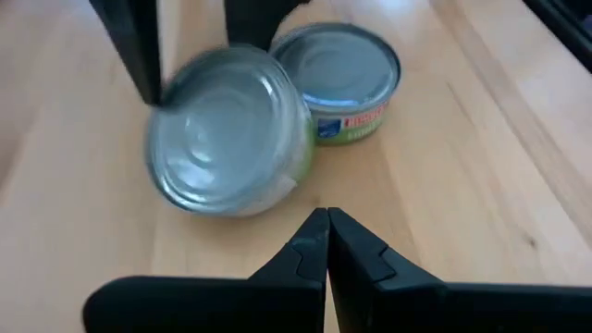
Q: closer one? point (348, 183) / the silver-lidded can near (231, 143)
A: The silver-lidded can near (231, 143)
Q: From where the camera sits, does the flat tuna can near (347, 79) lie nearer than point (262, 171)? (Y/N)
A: N
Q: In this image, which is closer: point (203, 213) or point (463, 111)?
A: Point (203, 213)
